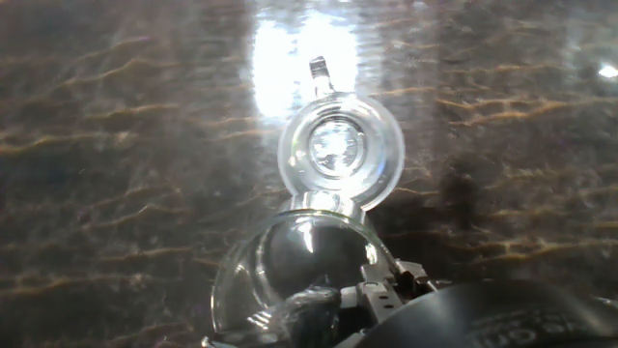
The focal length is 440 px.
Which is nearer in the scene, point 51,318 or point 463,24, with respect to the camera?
point 463,24

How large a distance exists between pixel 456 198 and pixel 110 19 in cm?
39.3

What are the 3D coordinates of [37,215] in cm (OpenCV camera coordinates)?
(-29.1, 4.0, 45.8)

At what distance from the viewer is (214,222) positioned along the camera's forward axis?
1.501 feet

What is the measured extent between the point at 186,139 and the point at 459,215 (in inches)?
11.46

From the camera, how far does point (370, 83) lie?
440mm

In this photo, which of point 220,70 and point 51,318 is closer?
point 220,70

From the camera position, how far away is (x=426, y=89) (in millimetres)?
439

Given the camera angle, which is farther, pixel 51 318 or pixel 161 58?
pixel 51 318

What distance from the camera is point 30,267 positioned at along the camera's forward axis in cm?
46.4

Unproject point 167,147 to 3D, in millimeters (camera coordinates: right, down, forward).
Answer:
(-152, -30, 450)

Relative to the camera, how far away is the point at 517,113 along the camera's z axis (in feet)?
1.444

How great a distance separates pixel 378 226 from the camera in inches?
17.96

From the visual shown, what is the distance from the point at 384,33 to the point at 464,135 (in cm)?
13.0

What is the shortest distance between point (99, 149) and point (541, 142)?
44.9 cm

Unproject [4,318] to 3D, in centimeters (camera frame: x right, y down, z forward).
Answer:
(-33.6, 15.3, 47.0)

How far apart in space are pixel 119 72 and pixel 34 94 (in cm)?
9.1

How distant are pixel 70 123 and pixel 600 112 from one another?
53.4 centimetres

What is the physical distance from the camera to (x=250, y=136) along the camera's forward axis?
44.8 centimetres

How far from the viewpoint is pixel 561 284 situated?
45.9 cm

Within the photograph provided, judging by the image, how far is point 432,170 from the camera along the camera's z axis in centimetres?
44.8
